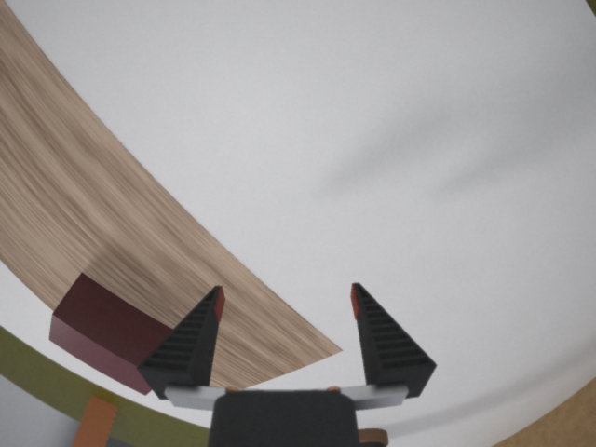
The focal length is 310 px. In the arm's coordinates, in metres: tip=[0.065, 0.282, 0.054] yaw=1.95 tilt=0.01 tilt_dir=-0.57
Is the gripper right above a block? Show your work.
Block: at (105, 331)
Where the gripper would land: (288, 240)
Offset right in the picture ≈ -0.143 m
Offset up in the picture ≈ -0.058 m
Picture right, in the arm's axes = (cos(yaw), sin(yaw)) = (cos(1.95), sin(1.95)) = (-0.370, 0.929)
Picture up, in the arm's axes = (-sin(yaw), cos(yaw)) = (-0.929, -0.370)
Move = offset right × picture right + offset up × picture up = -0.143 × (-0.370, 0.929) + (-0.058) × (-0.929, -0.370) = (0.107, -0.111) m
New position = tip + move = (0.065, 0.282) + (0.107, -0.111) = (0.172, 0.171) m
Distance to move = √(0.107² + (-0.111)²) = 0.154 m
Lined up (within 0.02 m)? 0.154 ≥ 0.02, so no
